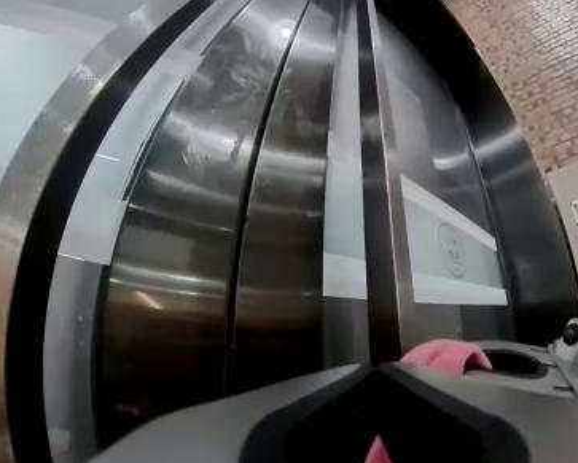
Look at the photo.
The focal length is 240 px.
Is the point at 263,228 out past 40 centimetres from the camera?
no

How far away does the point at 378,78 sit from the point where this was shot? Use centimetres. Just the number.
30.3

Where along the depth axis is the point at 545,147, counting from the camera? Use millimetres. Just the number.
870

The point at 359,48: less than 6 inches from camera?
no

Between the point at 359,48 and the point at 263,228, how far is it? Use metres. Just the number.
0.404

